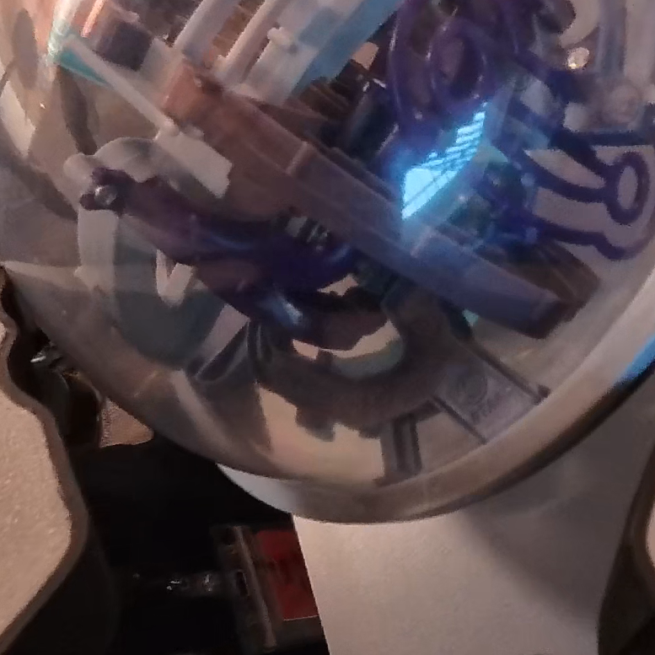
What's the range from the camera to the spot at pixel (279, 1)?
Depth: 94 mm.
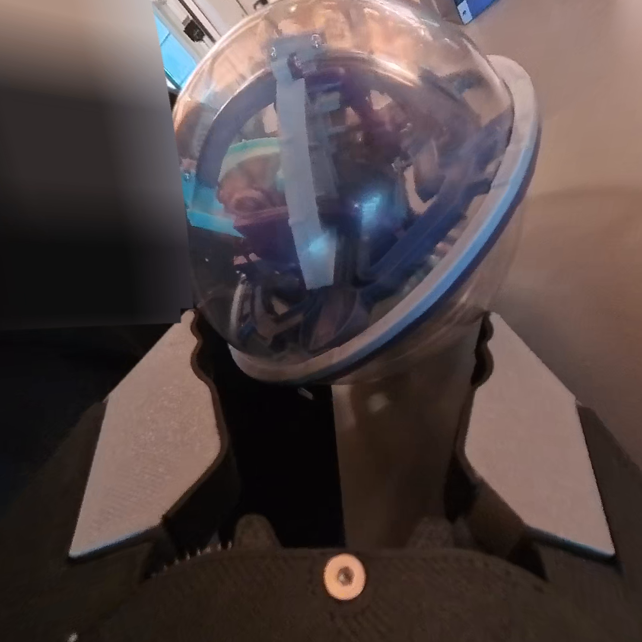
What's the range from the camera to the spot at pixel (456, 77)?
Depth: 104 mm.
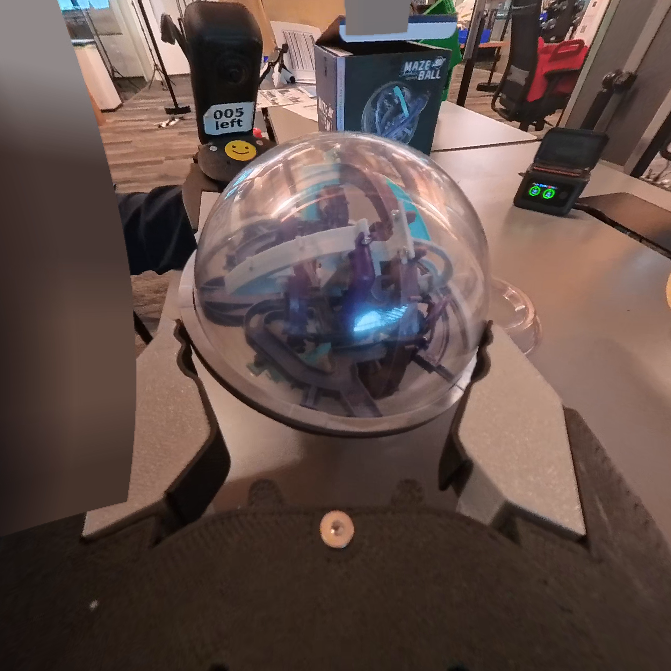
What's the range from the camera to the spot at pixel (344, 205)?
Depth: 111 mm.
